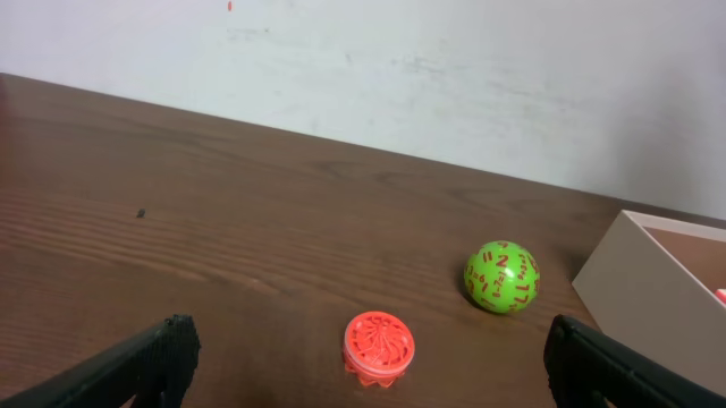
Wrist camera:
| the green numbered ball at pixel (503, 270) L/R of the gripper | Right |
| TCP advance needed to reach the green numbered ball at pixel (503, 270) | 7.4 in |
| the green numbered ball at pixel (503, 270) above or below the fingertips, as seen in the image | Above |
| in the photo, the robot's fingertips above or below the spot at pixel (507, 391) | Above |
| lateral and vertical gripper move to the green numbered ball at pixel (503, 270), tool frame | 4.7 in to the right, 4.6 in down |
